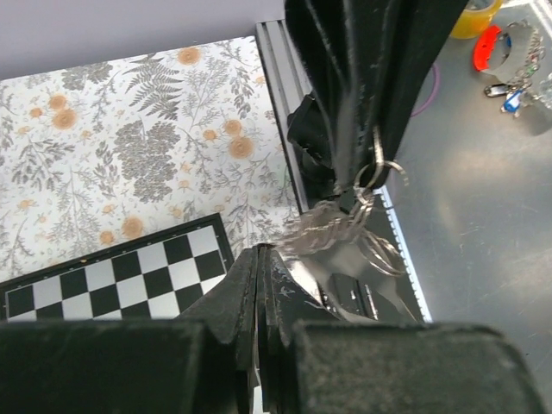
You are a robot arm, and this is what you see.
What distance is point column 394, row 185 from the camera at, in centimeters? approx. 55.4 cm
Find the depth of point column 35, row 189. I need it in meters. approx. 0.556 m
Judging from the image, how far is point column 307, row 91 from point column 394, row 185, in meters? approx. 0.212 m
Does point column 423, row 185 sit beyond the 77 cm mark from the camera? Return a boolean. false
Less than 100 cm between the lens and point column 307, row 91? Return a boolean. true
